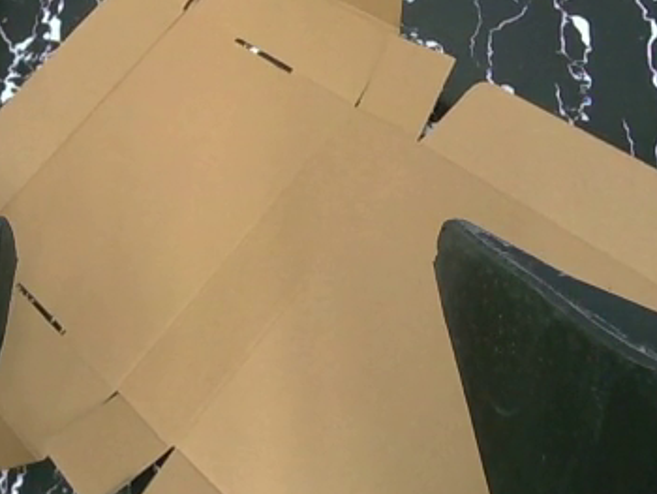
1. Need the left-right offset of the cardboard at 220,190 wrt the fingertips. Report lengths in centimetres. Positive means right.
-0.5
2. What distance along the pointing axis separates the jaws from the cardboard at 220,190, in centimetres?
23.7
